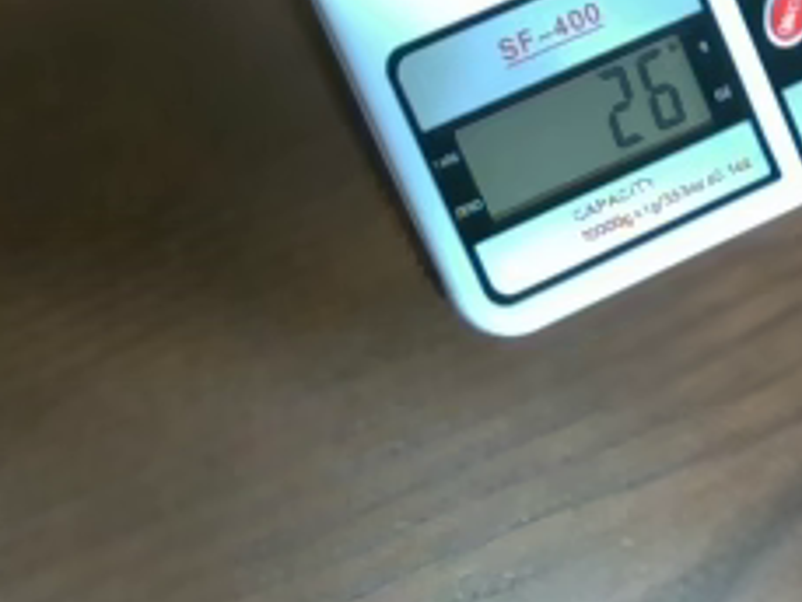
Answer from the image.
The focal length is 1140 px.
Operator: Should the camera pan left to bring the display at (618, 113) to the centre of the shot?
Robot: No.
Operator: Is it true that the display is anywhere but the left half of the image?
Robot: Yes.
